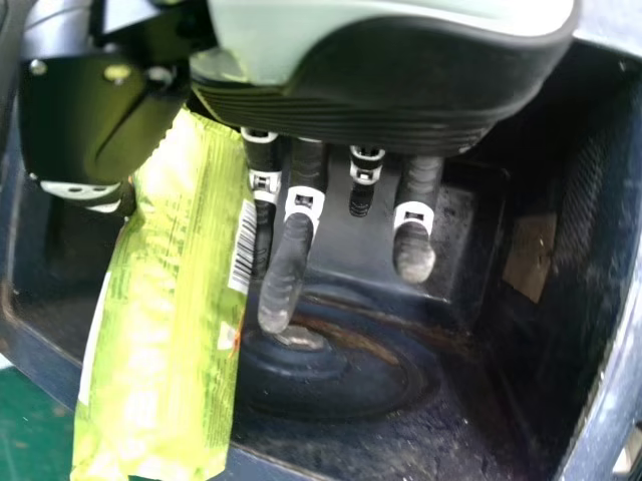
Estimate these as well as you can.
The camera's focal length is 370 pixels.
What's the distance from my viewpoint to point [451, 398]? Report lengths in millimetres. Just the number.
212
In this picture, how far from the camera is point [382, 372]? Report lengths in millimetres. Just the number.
245
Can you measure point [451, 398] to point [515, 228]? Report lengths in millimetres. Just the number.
152
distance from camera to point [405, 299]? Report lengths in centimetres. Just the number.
40.4
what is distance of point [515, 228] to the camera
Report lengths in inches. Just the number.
11.3
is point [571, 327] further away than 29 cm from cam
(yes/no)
No.
